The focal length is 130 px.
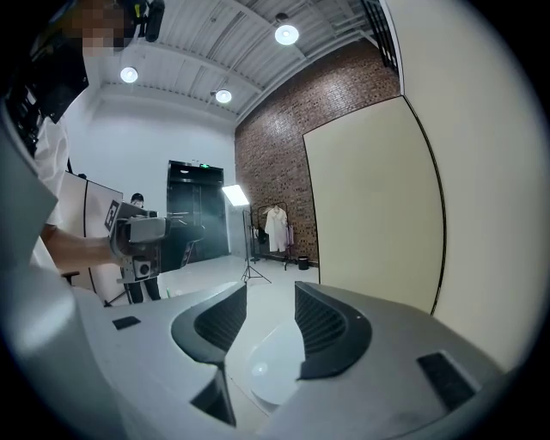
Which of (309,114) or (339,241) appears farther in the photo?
(309,114)

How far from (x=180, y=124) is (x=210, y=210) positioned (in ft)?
10.66

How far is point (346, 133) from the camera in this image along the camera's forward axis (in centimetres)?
77.1

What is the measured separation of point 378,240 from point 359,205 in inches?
10.05

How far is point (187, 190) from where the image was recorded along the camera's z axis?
12.021ft

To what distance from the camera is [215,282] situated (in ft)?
7.23

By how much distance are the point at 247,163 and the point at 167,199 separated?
2810mm

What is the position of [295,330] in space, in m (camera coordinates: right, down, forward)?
(0.118, 0.553, 0.517)

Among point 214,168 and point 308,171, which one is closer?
point 308,171

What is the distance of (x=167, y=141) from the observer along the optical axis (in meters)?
3.09

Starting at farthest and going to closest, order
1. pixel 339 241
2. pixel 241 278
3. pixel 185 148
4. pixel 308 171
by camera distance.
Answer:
pixel 185 148 → pixel 241 278 → pixel 308 171 → pixel 339 241

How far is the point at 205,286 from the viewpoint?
6.614 feet

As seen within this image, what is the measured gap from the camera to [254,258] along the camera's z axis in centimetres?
369.7

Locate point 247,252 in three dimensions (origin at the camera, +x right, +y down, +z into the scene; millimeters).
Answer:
(-452, 634, 2361)

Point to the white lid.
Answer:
(267, 374)

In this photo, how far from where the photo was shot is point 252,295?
1743 millimetres

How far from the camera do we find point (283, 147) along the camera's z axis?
123.88 inches

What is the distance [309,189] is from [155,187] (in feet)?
13.58
